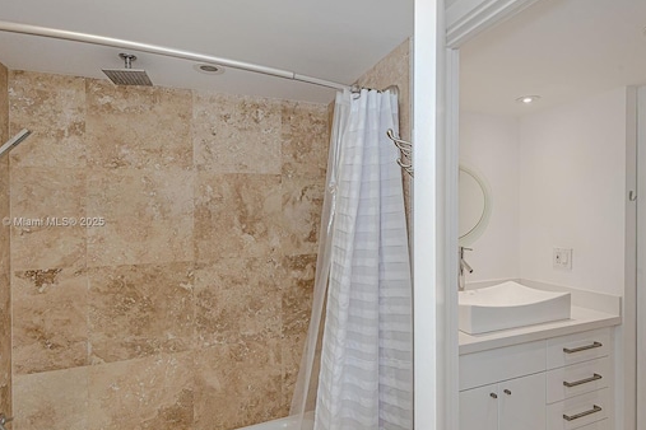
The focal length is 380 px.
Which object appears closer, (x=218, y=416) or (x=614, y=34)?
(x=614, y=34)

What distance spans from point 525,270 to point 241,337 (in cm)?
182

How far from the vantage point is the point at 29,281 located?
1696 mm

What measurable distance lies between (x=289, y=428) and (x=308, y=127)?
1.45m

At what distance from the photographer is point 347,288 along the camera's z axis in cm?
127

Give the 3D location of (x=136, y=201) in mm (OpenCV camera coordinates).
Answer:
(-848, -59, 1830)

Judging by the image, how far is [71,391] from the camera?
1736 millimetres

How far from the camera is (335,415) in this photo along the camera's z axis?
1.25 m

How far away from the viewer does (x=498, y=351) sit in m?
1.61

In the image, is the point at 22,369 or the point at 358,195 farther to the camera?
the point at 22,369

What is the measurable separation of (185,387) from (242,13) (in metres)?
1.65

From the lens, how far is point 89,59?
1.57 meters

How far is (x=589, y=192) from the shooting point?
6.72ft

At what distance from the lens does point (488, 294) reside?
2.19 m

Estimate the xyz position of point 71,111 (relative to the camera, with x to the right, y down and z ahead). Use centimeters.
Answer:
(-108, -45, 176)

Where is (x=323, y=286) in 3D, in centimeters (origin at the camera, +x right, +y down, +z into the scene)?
(0, 27, 143)

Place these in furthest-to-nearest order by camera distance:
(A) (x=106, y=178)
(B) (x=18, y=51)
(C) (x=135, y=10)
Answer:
(A) (x=106, y=178) → (B) (x=18, y=51) → (C) (x=135, y=10)

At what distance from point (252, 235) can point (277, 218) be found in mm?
156

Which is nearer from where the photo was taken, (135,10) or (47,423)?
(135,10)

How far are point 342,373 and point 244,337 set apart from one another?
0.85 meters

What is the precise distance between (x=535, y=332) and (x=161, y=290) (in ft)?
5.67

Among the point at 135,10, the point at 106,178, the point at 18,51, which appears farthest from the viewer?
the point at 106,178

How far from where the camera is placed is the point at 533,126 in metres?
2.40
